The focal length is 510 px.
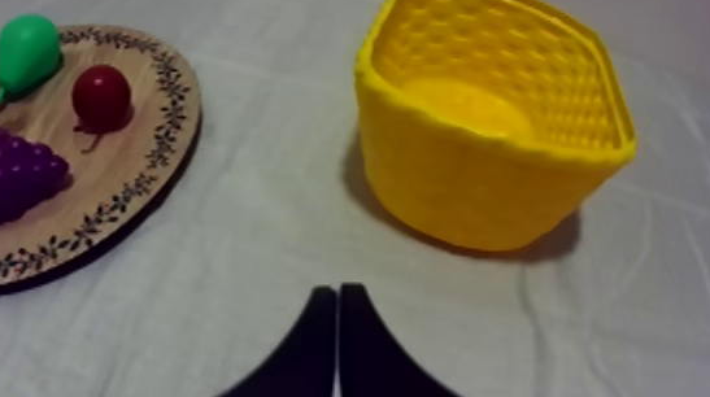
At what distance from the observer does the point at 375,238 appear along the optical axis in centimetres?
33.6

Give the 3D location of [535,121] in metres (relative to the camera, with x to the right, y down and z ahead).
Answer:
(0.165, -0.070, 0.439)

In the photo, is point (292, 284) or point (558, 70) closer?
point (292, 284)

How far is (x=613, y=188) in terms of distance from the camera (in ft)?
1.343

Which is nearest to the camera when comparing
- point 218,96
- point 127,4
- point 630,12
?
point 218,96

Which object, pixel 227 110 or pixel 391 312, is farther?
pixel 227 110

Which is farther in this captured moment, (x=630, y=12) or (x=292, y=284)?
(x=630, y=12)

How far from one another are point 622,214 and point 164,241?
1.183 feet

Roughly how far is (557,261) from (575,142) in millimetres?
96

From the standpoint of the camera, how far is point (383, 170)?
1.014ft

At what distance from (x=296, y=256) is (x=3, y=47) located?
32.5cm

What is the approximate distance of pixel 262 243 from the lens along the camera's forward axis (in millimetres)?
320

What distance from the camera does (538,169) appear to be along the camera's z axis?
0.260 meters

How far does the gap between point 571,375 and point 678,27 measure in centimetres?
55.1

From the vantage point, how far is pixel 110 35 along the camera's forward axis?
0.438 m

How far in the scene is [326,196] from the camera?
355 millimetres

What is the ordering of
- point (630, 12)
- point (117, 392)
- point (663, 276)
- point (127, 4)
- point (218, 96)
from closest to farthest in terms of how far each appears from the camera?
point (117, 392)
point (663, 276)
point (218, 96)
point (127, 4)
point (630, 12)

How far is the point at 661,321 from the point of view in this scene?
12.53 inches

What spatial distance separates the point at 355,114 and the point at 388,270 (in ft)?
0.511

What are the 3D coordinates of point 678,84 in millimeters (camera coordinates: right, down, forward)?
(454, -157, 591)

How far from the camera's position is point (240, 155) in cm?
36.9

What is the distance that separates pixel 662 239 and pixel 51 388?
1.515 feet

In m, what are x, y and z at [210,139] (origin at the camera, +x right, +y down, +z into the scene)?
(-0.111, -0.045, 0.376)
